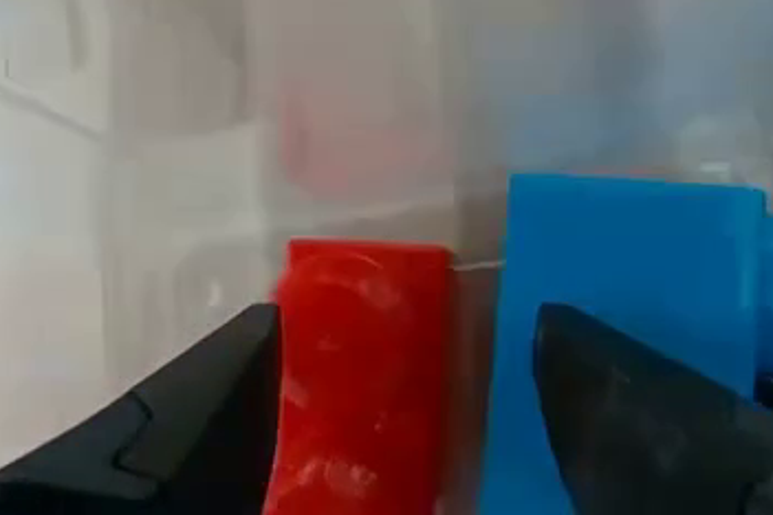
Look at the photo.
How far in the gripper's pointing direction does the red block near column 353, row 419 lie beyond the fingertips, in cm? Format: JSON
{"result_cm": 0.9}
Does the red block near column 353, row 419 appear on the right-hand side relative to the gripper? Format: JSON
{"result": false}
